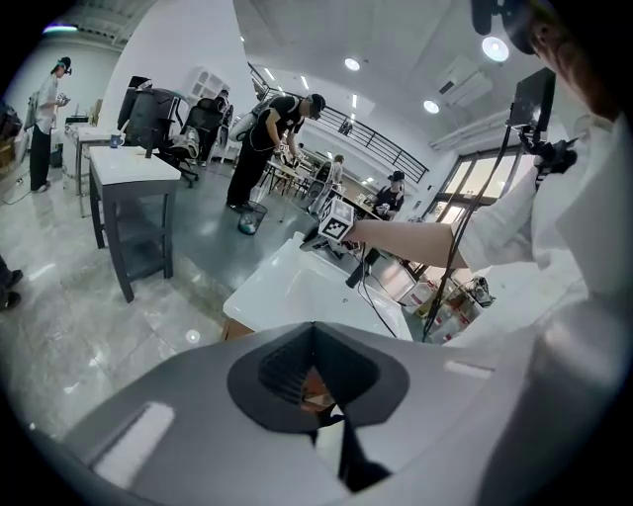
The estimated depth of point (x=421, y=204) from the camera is 4.0 meters.
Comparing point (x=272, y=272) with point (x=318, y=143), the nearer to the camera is point (x=272, y=272).
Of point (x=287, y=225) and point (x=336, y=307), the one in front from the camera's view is point (x=336, y=307).
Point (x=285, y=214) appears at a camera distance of 2.3 meters.
